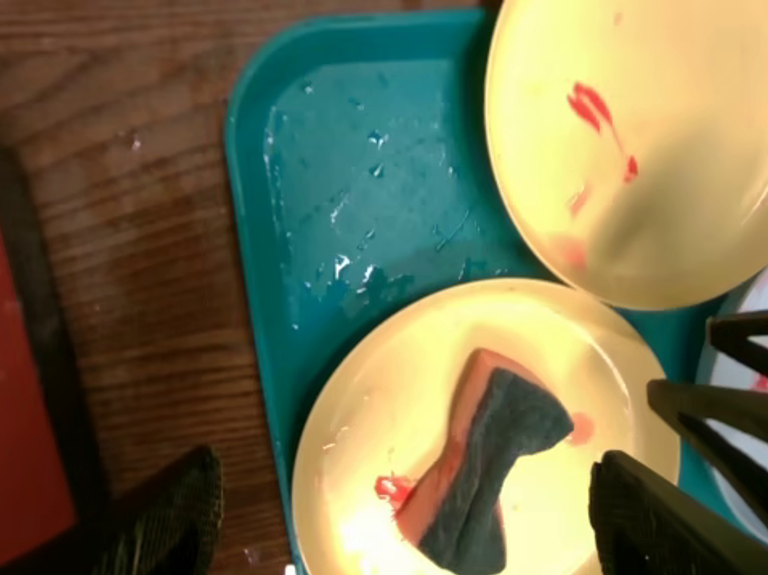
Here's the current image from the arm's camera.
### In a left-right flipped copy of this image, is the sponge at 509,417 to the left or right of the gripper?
left

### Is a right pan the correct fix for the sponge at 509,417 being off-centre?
yes

